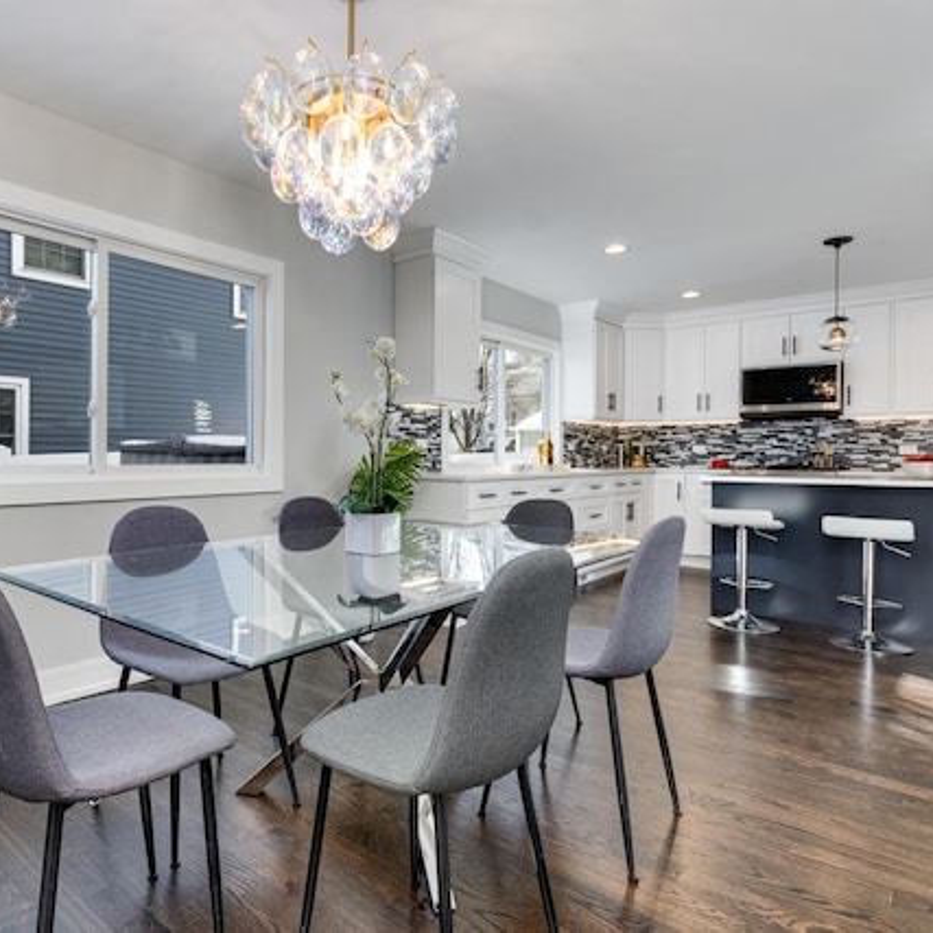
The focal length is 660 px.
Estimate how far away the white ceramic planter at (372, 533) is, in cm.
227.1
